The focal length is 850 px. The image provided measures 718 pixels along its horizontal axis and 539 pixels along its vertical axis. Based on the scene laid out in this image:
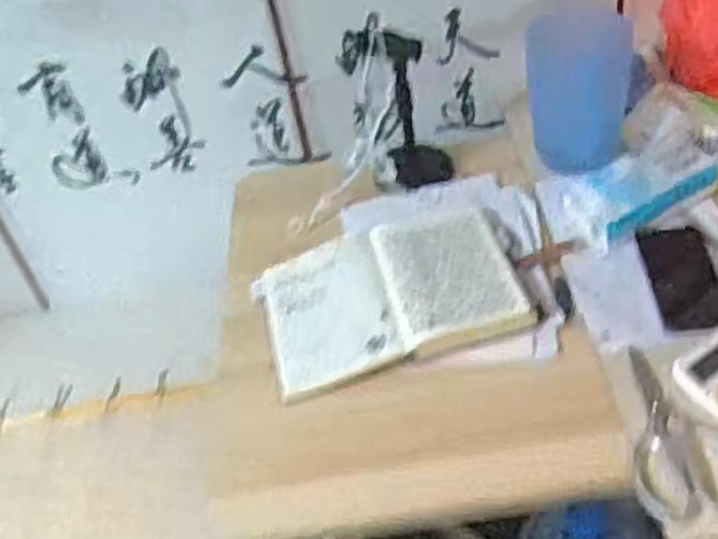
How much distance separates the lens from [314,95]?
1.33 metres

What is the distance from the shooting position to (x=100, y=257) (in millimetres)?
1505

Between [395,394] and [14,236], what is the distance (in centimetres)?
88.0

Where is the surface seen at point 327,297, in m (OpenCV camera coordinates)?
(-0.035, 0.033, 1.012)

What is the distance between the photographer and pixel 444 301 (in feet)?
3.14

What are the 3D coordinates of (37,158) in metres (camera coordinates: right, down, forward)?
(-0.505, -0.175, 1.426)

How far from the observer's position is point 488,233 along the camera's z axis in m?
1.03

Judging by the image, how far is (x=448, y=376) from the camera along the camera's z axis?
912 mm

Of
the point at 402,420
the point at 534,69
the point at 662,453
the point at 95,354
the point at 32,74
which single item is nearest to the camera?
the point at 662,453

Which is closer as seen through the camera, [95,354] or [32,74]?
[32,74]

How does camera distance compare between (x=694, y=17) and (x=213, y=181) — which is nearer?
(x=694, y=17)

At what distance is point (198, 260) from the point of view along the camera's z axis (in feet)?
4.76

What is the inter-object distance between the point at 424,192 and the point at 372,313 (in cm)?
24.6

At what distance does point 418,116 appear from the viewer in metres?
1.35

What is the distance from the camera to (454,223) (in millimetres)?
1054

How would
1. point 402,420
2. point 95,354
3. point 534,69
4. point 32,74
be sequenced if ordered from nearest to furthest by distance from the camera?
point 402,420 < point 534,69 < point 32,74 < point 95,354

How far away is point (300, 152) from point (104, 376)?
0.49 m

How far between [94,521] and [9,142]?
1.973 ft

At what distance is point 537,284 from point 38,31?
0.82m

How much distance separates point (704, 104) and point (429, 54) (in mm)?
427

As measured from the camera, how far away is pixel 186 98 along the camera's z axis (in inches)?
53.40

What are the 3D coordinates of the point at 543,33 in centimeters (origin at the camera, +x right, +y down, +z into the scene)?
(23.7, -30.2, 107.1)
